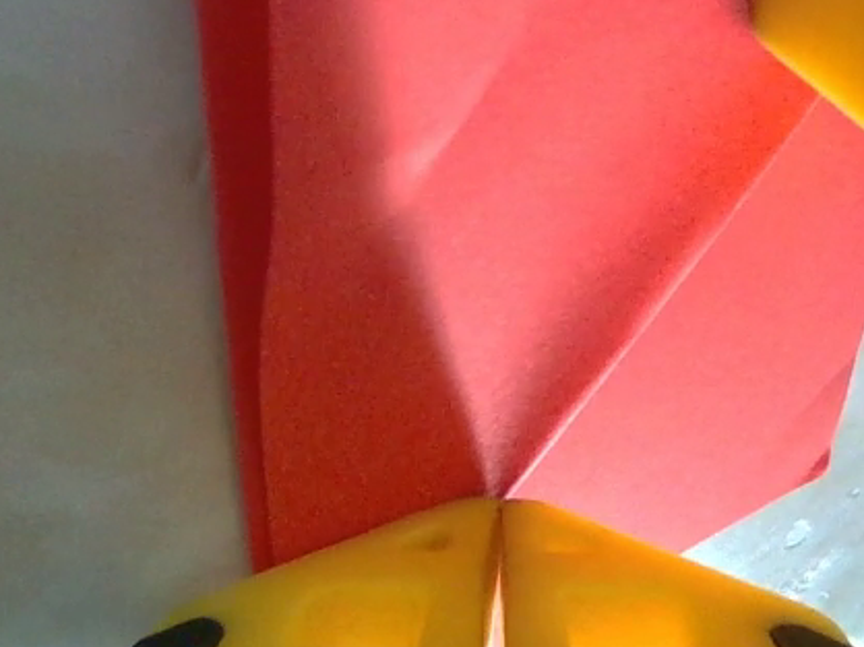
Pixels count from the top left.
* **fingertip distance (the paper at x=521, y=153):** 47 millimetres
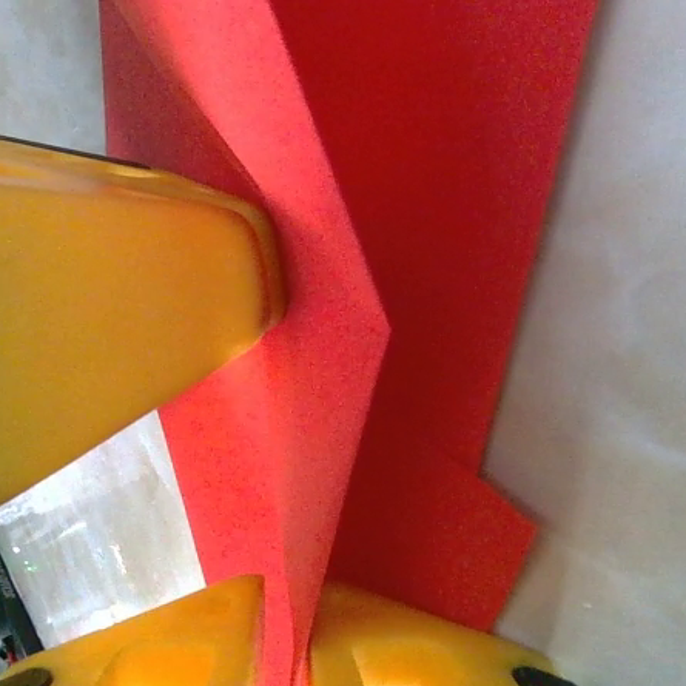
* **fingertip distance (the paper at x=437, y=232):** 61 millimetres
